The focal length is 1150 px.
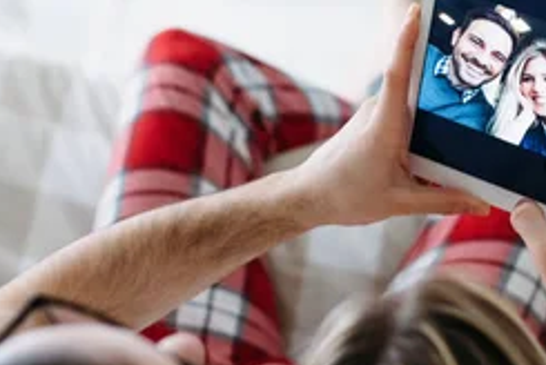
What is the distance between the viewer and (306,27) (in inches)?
123

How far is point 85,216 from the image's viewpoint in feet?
5.32

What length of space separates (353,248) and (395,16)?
578 mm

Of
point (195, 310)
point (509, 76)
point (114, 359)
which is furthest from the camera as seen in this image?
point (195, 310)

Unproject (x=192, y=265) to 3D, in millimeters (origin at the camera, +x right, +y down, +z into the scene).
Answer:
(-68, 71, 983)

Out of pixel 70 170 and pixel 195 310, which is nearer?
pixel 195 310

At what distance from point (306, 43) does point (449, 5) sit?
7.32 feet

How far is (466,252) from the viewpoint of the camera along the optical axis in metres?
1.39

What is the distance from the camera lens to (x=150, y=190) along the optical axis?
1.40 m

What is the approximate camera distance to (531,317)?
53.1 inches

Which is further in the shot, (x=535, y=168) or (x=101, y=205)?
(x=101, y=205)

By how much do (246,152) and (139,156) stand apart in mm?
151

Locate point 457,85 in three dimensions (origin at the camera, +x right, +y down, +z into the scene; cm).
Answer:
(14, -8, 90)

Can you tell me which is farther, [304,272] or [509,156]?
[304,272]

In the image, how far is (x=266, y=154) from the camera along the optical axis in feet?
5.12

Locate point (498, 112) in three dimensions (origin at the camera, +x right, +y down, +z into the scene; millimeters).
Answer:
(176, -55, 896)

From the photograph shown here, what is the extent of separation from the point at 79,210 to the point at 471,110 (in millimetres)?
839

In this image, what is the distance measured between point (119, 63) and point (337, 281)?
1.86 meters

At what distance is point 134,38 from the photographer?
10.7 feet

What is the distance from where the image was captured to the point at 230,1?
3262 mm

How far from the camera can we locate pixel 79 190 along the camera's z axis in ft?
5.34

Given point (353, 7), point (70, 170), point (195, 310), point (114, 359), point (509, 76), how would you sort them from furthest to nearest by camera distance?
1. point (353, 7)
2. point (70, 170)
3. point (195, 310)
4. point (509, 76)
5. point (114, 359)

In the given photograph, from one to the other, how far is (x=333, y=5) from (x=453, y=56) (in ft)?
8.21
